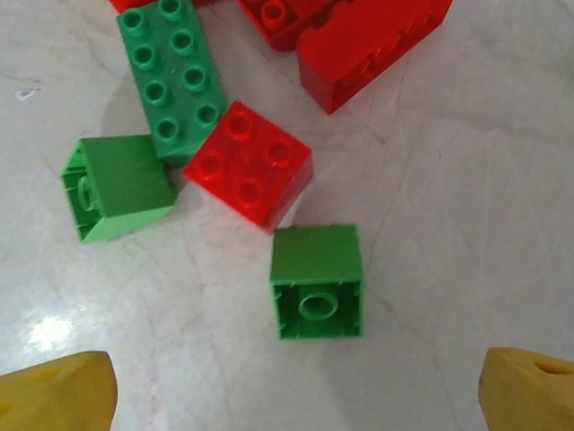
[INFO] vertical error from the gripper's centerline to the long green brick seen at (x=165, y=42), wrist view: Up: 2 inches
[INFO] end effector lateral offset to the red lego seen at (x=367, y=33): Right: 1 inch
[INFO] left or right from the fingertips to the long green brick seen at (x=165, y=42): Left
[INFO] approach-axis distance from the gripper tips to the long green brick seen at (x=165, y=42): 5 inches
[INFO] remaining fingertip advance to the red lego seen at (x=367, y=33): 4 inches
